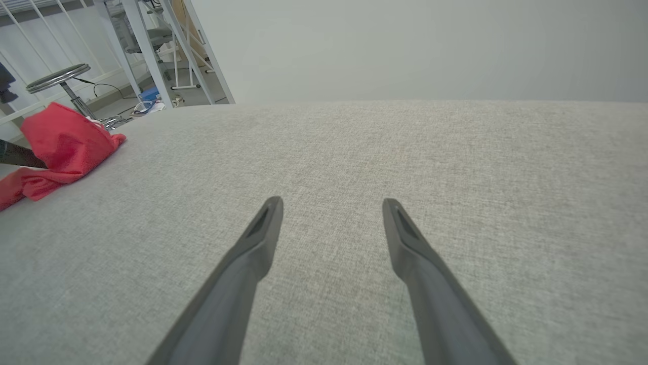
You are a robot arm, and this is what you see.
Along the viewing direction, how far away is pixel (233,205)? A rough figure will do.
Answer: roughly 7 in
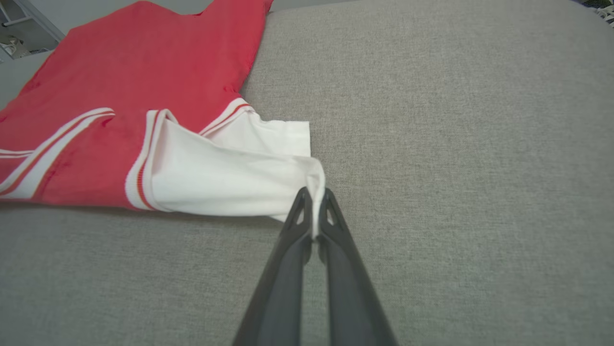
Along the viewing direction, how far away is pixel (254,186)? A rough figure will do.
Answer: roughly 5 in
